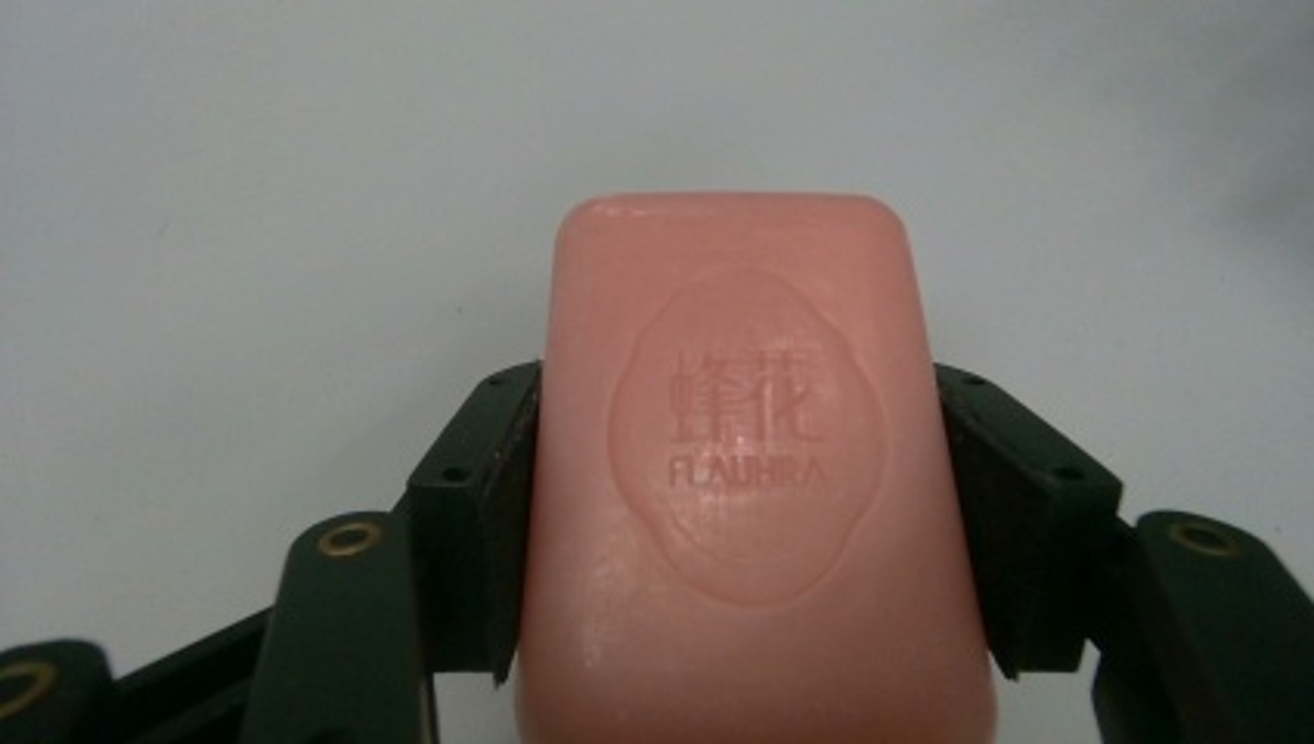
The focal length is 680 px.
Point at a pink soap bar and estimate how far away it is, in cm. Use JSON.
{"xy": [751, 602], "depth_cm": 7.3}
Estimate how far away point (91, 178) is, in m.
0.172
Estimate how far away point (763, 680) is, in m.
0.070
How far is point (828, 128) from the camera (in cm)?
17.7
